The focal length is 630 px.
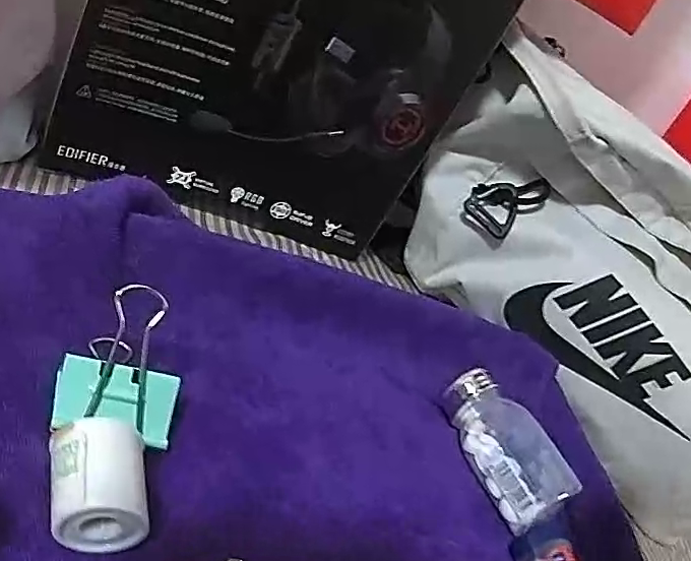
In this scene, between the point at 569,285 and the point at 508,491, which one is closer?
the point at 508,491

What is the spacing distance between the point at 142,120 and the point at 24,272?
13.4cm

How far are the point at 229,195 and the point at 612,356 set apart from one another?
0.250m

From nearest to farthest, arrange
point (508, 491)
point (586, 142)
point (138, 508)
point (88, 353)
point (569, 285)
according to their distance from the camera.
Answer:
point (138, 508) < point (88, 353) < point (508, 491) < point (586, 142) < point (569, 285)

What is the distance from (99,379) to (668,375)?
32.8 cm

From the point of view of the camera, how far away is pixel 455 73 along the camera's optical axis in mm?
350

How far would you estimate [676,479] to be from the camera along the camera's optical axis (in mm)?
357

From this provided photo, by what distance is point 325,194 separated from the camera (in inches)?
15.03

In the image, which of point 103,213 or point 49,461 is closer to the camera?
point 49,461

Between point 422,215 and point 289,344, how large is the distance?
16.5 cm

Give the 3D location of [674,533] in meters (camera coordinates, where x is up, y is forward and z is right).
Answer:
(-0.151, 0.374, 0.244)

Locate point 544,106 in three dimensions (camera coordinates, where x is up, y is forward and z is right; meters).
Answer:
(0.106, 0.346, 0.120)

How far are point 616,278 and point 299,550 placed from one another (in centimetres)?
26.9

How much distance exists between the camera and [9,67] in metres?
0.263

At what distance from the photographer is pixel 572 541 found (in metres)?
0.273

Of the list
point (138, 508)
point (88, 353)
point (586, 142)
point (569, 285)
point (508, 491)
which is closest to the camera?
point (138, 508)

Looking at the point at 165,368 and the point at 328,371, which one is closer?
the point at 165,368

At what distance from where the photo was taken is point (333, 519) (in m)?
0.224

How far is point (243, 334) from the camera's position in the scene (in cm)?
28.0

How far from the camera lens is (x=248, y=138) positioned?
1.137 ft

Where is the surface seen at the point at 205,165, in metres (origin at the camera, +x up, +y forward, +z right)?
(0.068, 0.350, -0.076)

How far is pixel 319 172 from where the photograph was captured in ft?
1.220

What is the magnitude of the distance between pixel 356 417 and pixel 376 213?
16.0cm
